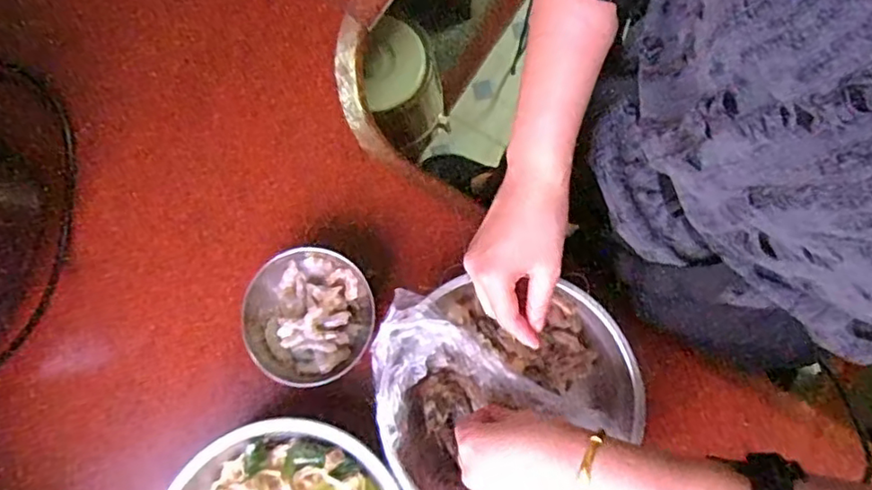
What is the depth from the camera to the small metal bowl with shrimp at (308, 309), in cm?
54.1
